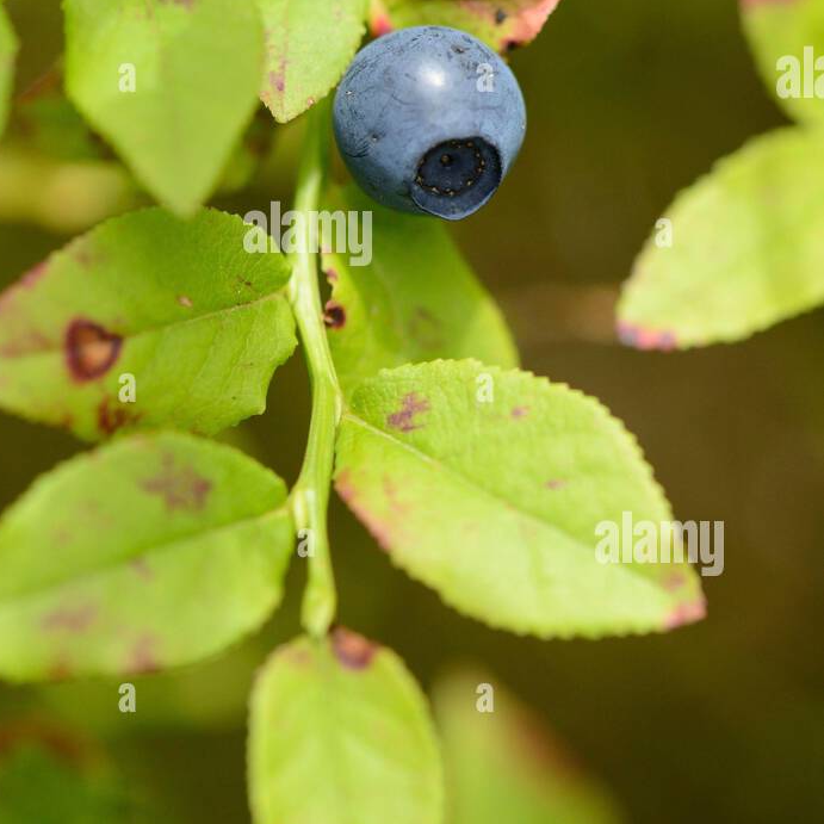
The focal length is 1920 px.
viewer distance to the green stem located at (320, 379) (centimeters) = 8.1
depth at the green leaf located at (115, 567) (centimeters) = 7.3
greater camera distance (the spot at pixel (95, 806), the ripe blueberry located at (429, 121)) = spot at pixel (95, 806)
